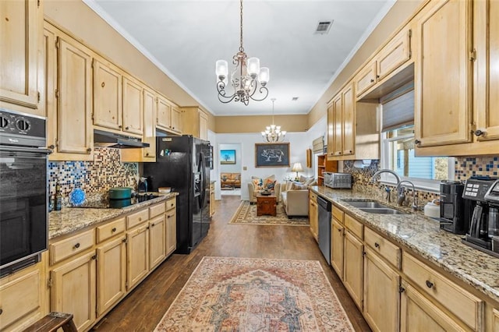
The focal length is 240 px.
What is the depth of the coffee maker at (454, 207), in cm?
142.8
